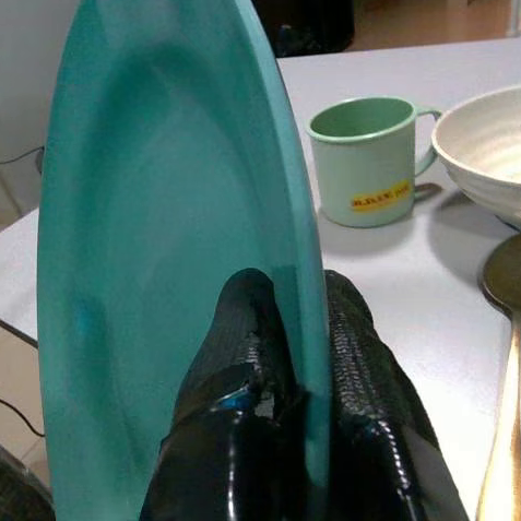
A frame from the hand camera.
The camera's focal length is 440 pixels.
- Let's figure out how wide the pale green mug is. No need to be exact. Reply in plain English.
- 3 in wide.
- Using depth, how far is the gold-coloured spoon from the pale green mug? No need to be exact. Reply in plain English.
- It's about 6 in.
